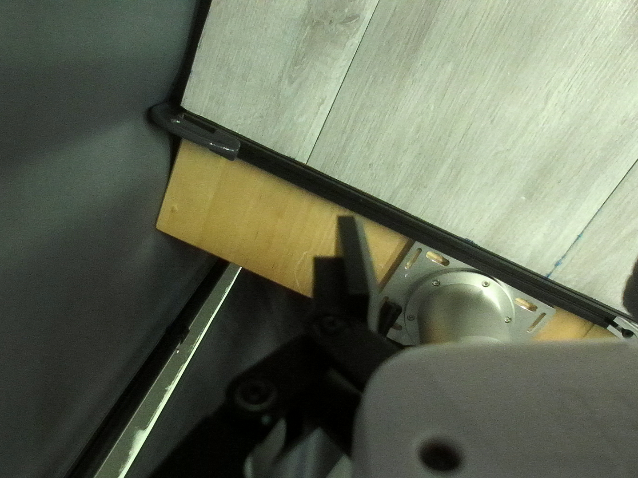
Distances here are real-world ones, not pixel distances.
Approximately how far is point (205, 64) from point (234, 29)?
4.6 centimetres

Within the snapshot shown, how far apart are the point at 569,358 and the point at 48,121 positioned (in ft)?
1.00

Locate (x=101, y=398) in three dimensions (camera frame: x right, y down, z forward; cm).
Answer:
(-20.6, 15.2, 44.6)

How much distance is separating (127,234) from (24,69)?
0.614 feet

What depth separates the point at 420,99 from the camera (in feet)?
1.64

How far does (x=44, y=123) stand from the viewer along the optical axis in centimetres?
28.2

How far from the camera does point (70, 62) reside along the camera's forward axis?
29.1 centimetres

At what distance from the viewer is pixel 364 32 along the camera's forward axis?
482 mm

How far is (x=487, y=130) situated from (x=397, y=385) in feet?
1.57

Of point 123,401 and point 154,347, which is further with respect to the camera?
point 154,347

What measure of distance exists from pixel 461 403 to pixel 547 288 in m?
0.54

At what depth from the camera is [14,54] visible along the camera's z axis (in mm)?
247

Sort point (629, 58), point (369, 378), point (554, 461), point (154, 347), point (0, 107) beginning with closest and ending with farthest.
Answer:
1. point (554, 461)
2. point (369, 378)
3. point (0, 107)
4. point (629, 58)
5. point (154, 347)

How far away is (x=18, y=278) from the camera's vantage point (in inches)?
11.59

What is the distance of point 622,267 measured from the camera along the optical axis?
54.4 cm

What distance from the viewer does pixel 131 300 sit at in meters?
0.46

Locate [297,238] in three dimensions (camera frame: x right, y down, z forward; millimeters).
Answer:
(-23, -1, 522)

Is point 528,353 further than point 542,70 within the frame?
No

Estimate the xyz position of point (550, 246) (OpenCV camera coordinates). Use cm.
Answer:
(25.9, 0.8, 54.5)

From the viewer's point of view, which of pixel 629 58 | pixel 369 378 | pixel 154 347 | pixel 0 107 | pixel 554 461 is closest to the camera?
pixel 554 461

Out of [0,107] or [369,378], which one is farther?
[0,107]

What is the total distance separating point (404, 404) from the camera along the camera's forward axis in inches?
2.91

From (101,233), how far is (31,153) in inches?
4.41
